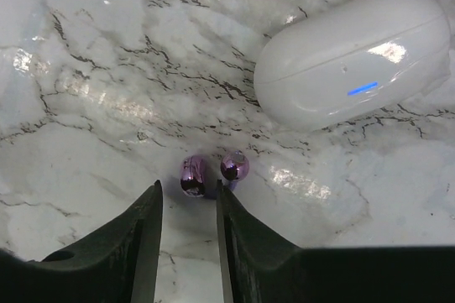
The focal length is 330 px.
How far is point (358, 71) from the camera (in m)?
0.110
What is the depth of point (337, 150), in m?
0.144
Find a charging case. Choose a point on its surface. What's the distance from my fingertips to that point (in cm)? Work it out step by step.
Where the fingertips would meet: at (188, 194), depth ≈ 14.9 cm
Charging case: at (352, 60), depth ≈ 10.9 cm
Forward = object depth - fingertip depth = 10.9 - 14.9 = -4.0 cm
Right of the fingertips ≈ 5.6 cm
Down from the fingertips ≈ -4.9 cm
Straight-line distance = √(forward² + right² + down²) = √((-4.0)² + 5.6² + (-4.9)²) = 8.4 cm
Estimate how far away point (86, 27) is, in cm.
13.6
